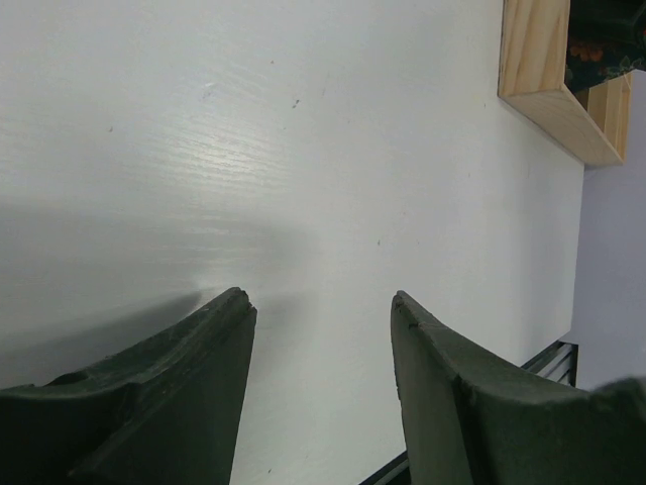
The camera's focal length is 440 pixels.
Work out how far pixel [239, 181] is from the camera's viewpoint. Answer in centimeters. 16.3
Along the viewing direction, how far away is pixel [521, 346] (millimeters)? 474
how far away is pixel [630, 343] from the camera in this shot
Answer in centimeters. 66.7
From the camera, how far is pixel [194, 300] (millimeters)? 152
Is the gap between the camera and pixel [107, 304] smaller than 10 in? yes
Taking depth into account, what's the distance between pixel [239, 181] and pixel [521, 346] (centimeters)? 42.1
